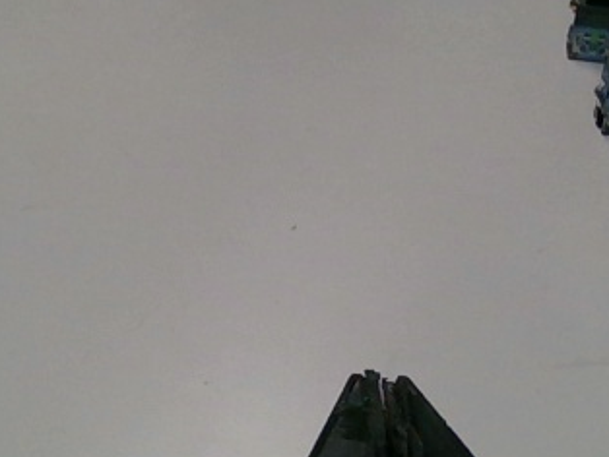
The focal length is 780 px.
### What's the camera depth reading for the counter at (x=127, y=179)? Answer in cm. Leave out the unit.
38.3

### How far does the camera sit from the spot at pixel (x=189, y=297)? Answer in cm. Leave out the unit.
29.8

### Estimate depth: the spot at pixel (x=383, y=432). Answer in cm. Leave out the unit.
8.8

### So how far away from us is the spot at pixel (x=344, y=229) in this picture? Answer in cm. Leave out the unit.
34.3

